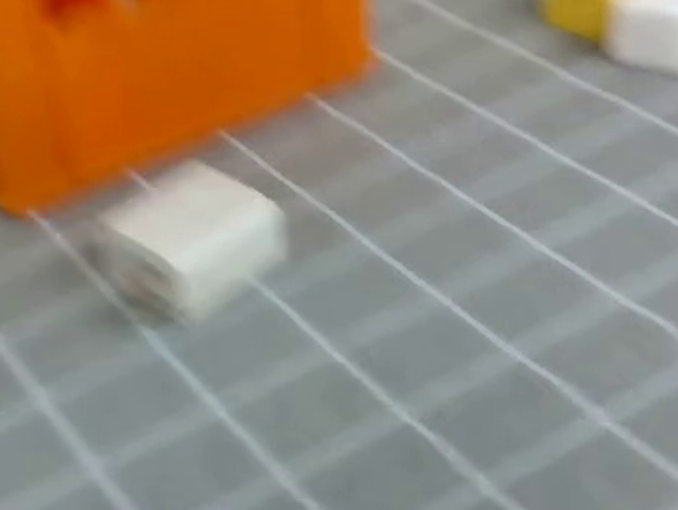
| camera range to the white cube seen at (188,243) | 42.0 centimeters |
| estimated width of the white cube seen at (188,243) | 6.5 centimeters |
